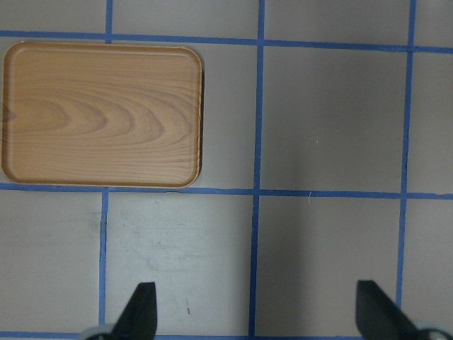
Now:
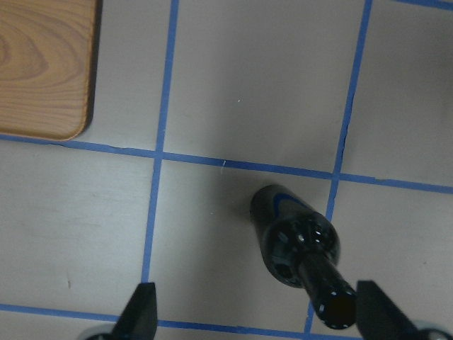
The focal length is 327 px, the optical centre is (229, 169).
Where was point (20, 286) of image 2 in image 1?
hidden
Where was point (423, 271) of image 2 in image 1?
out of view
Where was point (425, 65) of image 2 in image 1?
out of view
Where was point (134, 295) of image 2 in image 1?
on the gripper
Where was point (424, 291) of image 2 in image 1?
out of view
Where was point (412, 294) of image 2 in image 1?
out of view
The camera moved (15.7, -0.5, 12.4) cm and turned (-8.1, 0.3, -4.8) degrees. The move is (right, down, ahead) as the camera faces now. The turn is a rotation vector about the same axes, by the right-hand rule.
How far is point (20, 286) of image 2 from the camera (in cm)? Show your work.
Same point in image 1: hidden, so can't triangulate
Depth ≈ 43.6 cm
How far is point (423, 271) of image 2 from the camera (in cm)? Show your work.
Same point in image 1: out of view, so can't triangulate
Depth ≈ 44.6 cm
